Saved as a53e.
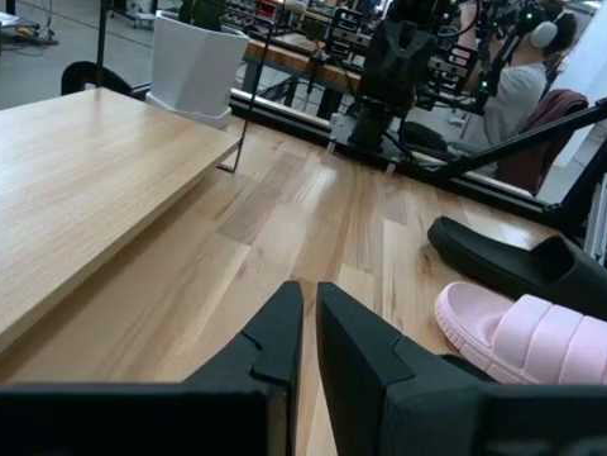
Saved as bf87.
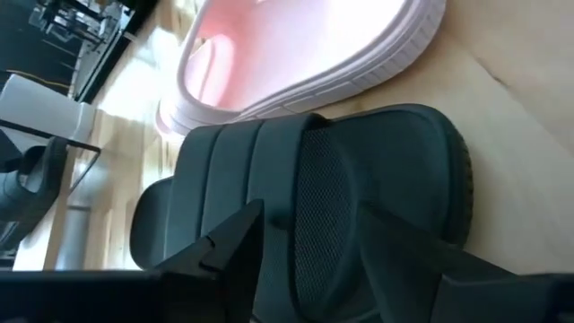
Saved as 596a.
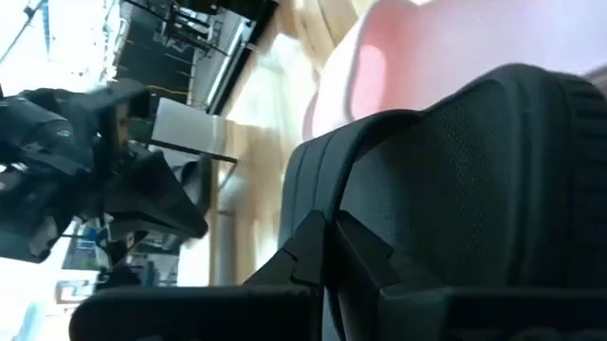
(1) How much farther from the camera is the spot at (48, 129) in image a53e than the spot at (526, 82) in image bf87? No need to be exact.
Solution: 257 mm
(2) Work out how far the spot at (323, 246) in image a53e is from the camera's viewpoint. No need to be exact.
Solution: 436 mm
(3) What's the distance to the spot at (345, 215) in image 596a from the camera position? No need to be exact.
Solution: 100 mm
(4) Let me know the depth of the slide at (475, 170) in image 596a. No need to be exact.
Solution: 100 mm
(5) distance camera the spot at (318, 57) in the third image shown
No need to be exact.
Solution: 370 mm
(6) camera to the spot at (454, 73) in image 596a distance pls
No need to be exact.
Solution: 188 mm
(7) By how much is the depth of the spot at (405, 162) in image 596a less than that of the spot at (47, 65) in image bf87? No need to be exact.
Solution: 4230 mm
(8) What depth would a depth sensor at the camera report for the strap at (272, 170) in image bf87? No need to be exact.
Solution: 117 mm
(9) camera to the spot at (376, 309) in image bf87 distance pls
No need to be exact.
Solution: 102 mm
